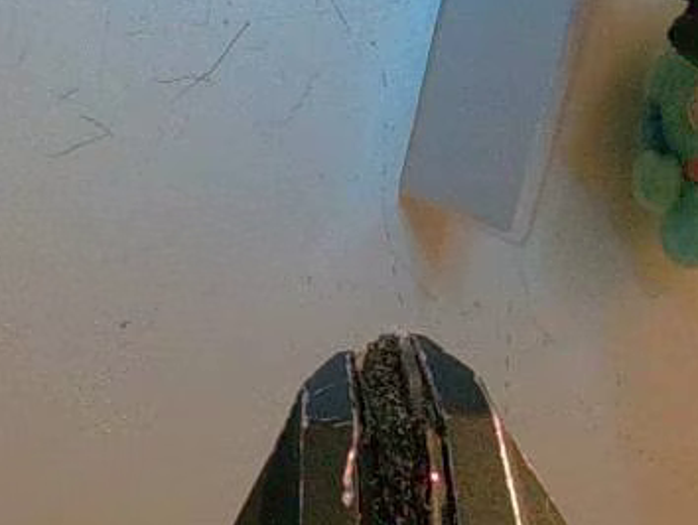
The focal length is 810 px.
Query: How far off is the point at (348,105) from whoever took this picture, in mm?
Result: 232mm
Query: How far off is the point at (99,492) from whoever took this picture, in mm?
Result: 236mm
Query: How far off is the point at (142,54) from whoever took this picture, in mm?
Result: 201mm
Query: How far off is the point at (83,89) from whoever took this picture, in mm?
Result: 197mm
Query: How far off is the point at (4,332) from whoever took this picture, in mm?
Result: 209mm
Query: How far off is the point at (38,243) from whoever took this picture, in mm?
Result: 205mm
